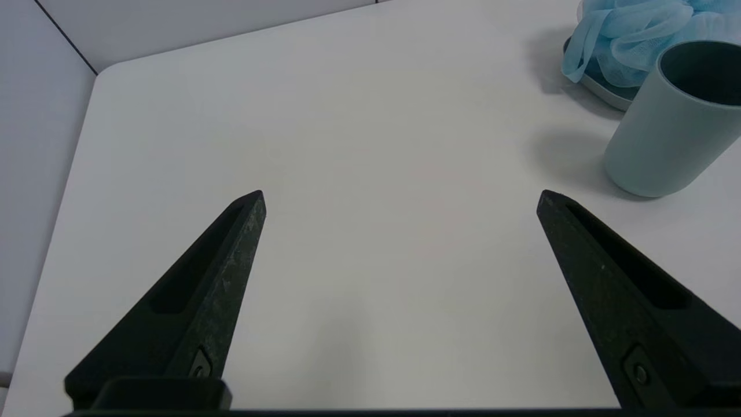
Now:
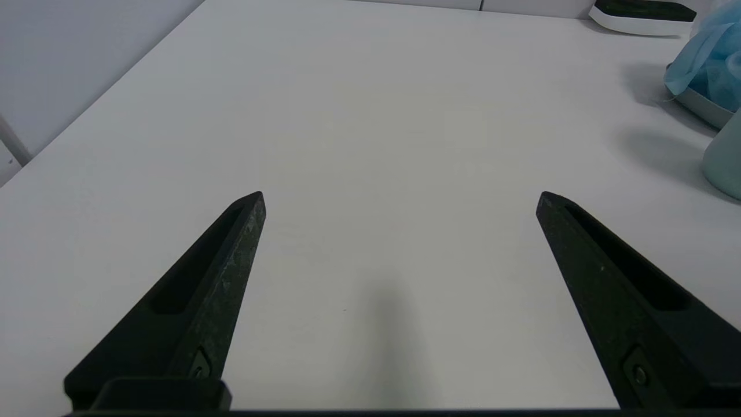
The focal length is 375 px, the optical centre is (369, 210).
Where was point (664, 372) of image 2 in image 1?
on the gripper
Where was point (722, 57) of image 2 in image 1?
[607, 39]
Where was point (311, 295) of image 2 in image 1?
out of view
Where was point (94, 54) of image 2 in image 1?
[13, 234]
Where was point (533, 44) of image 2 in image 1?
[437, 37]
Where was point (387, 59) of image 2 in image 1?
[300, 113]
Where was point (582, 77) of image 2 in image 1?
[489, 73]
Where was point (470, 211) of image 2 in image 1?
[413, 294]
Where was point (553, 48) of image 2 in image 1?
[457, 37]
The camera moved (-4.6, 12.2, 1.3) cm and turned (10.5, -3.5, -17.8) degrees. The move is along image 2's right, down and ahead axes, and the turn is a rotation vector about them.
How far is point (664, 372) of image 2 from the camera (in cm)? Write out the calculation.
Same point in image 1: it moves with the camera, so can't triangulate
Depth ≈ 6.9 cm
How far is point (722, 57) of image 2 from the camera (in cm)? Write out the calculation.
Same point in image 1: (607, 39)
Lens distortion: small
With the camera's turn undone = (607, 39) rotated by (-10.5, 3.5, 17.8) degrees = (659, 192)
Disparity in y = 192 - 57 = 135 px
Pixels from centre = 192 - 210 = -18 px
Depth = (focal length · move down - pixels from centre · move ahead) / disparity = (375 · 12.2 - (-18) · 1.3) / 135 = (4575 - (-23.4)) / 135 = 4598.4 / 135 = 34.1 cm
